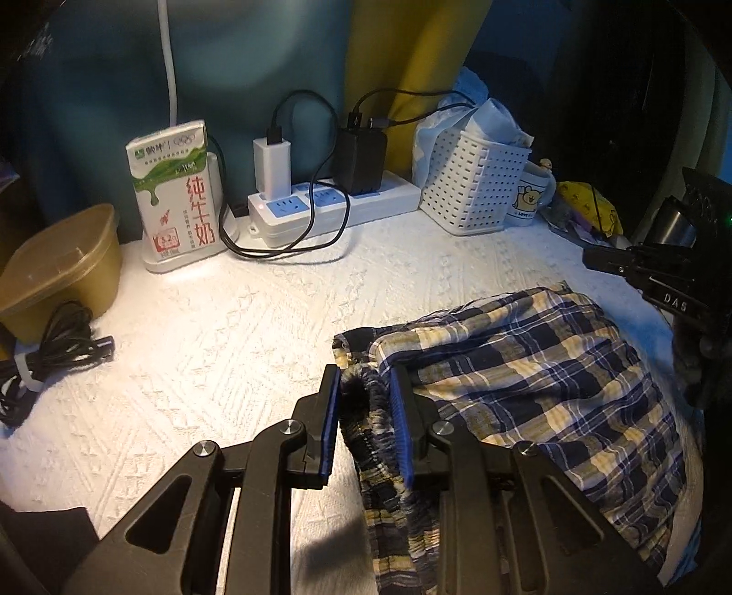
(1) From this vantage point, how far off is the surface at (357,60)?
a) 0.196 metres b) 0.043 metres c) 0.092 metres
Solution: a
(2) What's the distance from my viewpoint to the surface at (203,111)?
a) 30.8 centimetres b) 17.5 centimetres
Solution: b
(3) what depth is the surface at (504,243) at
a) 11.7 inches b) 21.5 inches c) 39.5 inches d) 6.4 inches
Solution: a
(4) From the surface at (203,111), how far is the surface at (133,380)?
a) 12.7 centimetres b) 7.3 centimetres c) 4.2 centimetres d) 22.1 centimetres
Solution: d
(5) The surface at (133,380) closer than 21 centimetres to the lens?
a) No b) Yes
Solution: b
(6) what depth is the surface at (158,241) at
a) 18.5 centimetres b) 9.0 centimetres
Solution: a
